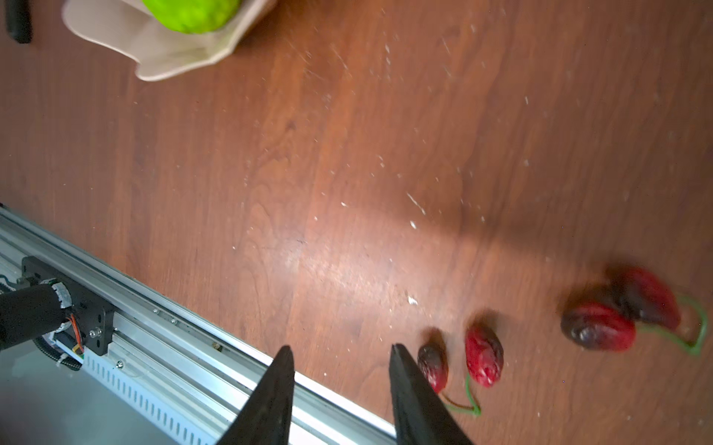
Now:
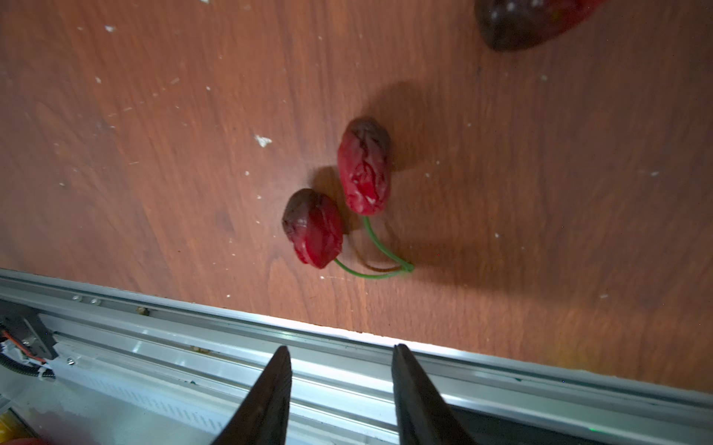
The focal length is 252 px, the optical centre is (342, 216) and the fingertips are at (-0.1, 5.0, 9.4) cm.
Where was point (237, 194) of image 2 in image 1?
[375, 318]
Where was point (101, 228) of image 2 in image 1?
[244, 286]
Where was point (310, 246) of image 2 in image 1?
[438, 384]
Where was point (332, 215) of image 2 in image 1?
[446, 366]
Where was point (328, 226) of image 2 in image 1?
[445, 373]
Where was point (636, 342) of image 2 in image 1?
out of view
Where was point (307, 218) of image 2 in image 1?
[440, 367]
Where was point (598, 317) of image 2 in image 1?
out of view
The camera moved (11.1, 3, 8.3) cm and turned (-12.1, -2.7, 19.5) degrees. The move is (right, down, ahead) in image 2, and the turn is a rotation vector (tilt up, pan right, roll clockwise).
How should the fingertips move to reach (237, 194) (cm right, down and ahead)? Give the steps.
Same point in image 1: (375, 318)
Lens distortion: small
Corrected for the turn = (375, 318) rotated by (12.1, 2.7, -19.5) degrees = (407, 244)
Shift in x = 407 - 237 = 170 px
Pixels from centre = 407 - 342 = 65 px
Depth = (focal length · move right - pixels from centre · move ahead) / shift = (252 · 11.1 - 65 · 8.3) / 170 = (2797.2 - 539.5) / 170 = 2257.7 / 170 = 13.3 cm
Right of the camera = (x - centre x) · depth / focal length = (237 - 342) · 13.3 / 252 = -5.5 cm
Down from the camera = (y - centre y) · depth / focal length = (194 - 216) · 13.3 / 252 = -1.2 cm
From the fingertips = (right, down, depth) - fingertips = (-5.5, -1.2, 13.3) - (-0.1, 5.0, 9.4) = (-5.4, -6.2, 3.9) cm
Between the fingers? no
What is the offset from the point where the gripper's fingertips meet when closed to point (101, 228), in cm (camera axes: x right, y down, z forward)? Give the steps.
Same point in image 1: (244, 286)
Lens distortion: small
Corrected for the turn = (244, 286) rotated by (12.1, 2.7, -19.5) degrees = (280, 256)
Shift in x = 280 - 101 = 179 px
Pixels from centre = 280 - 342 = -62 px
Depth = (focal length · move right - pixels from centre · move ahead) / shift = (252 · 11.1 - (-62) · 8.3) / 179 = (2797.2 - (-514.6)) / 179 = 3311.8 / 179 = 18.5 cm
Right of the camera = (x - centre x) · depth / focal length = (101 - 342) · 18.5 / 252 = -17.7 cm
Down from the camera = (y - centre y) · depth / focal length = (228 - 216) · 18.5 / 252 = 0.9 cm
From the fingertips = (right, down, depth) - fingertips = (-17.7, 0.9, 18.5) - (-0.1, 5.0, 9.4) = (-17.6, -4.1, 9.1) cm
Between the fingers? no
